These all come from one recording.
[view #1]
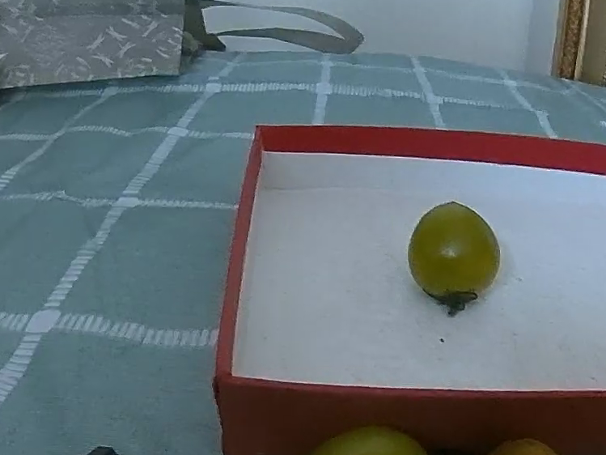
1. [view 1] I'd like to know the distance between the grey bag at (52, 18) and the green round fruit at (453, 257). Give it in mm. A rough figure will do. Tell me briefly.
Just about 430 millimetres.
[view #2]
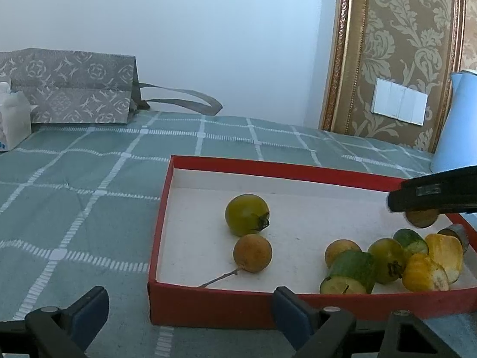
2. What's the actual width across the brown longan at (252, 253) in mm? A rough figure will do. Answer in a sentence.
I'd say 27 millimetres.
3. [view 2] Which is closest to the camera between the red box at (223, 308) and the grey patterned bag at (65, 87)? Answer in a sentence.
The nearer one is the red box.
